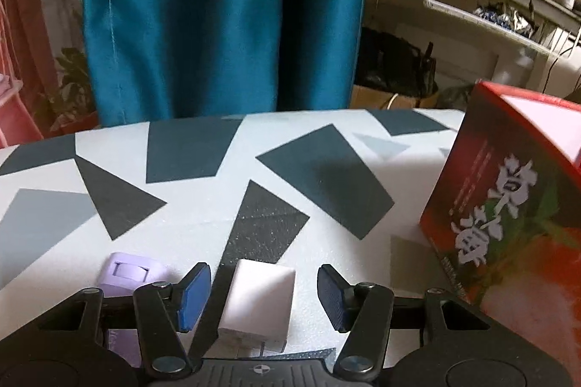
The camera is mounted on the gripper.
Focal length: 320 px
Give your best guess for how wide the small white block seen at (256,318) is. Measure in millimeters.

About 35 millimeters.

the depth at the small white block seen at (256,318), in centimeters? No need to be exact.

About 16 centimeters.

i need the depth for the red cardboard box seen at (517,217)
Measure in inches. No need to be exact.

About 5 inches.

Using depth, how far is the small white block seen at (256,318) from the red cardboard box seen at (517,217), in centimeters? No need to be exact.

About 16 centimeters.

